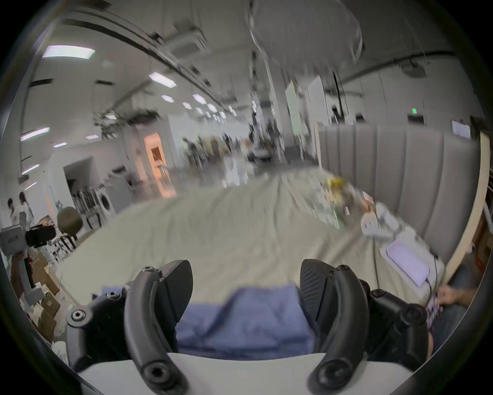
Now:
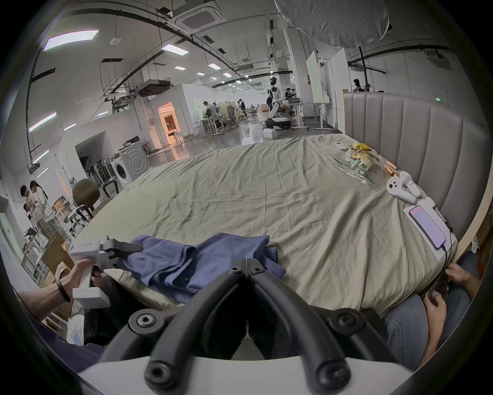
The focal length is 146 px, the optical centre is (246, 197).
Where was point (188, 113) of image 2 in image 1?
[174, 146]
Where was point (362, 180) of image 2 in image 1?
[335, 223]
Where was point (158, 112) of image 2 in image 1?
[145, 143]
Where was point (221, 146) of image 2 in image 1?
[205, 182]
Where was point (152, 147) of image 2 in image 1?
[138, 178]
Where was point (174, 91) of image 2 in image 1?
[161, 122]
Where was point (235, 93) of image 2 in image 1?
[220, 126]
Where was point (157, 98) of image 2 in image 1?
[144, 129]
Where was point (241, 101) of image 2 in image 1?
[225, 135]
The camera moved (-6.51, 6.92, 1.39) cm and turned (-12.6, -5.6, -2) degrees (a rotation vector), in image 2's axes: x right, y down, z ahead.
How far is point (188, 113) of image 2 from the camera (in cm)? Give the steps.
Match in image 1: (174, 146)
Lens distortion: too large to triangulate
Depth ≈ 602.3 cm
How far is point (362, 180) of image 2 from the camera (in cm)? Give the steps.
Match in image 1: (335, 223)
Lens distortion: too large to triangulate
Depth ≈ 43.8 cm
